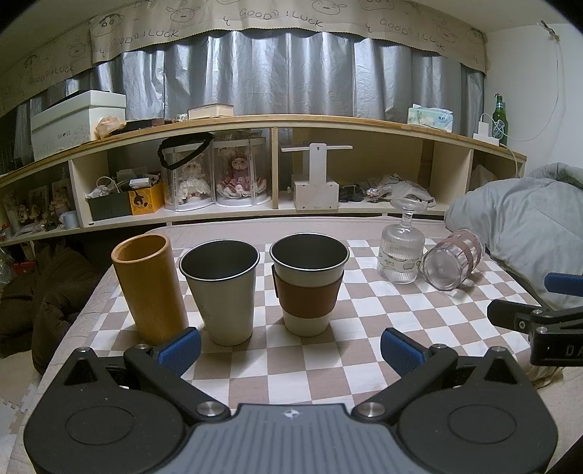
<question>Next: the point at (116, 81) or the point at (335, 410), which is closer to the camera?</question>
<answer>The point at (335, 410), it seems.</answer>
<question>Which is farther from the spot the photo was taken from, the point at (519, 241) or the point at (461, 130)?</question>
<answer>The point at (461, 130).</answer>
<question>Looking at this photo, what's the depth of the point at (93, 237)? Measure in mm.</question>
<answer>Approximately 814 mm.</answer>
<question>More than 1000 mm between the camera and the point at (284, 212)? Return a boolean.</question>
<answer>False</answer>
